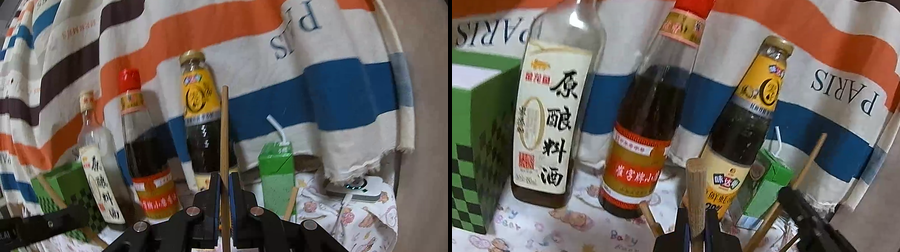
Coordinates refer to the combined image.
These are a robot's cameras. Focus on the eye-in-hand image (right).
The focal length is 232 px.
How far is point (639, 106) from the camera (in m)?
0.204
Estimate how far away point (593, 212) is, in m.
0.232
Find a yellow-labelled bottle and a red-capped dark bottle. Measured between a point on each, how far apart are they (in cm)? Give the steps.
Yellow-labelled bottle: at (744, 134), depth ≈ 24.3 cm
Red-capped dark bottle: at (654, 115), depth ≈ 20.9 cm
Offset across the image ≈ 9.2 cm
Depth offset = 24.3 − 20.9 = 3.4 cm
Distance = √(offset across the image² + depth offset²) = √(9.2² + 3.4²) = 9.8 cm
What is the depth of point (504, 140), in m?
0.167
